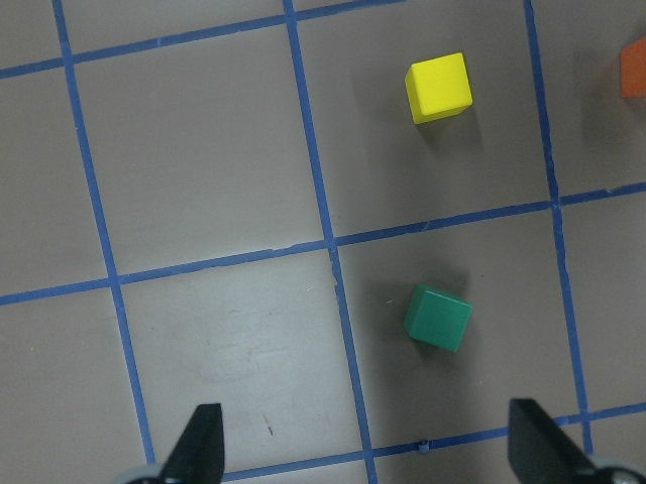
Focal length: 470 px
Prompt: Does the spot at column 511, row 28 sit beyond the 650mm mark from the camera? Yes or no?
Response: No

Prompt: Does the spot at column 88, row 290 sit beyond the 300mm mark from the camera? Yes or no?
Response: Yes

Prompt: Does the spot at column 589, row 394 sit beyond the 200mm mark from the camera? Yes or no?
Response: Yes

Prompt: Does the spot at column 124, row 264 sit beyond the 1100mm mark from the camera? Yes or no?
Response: No

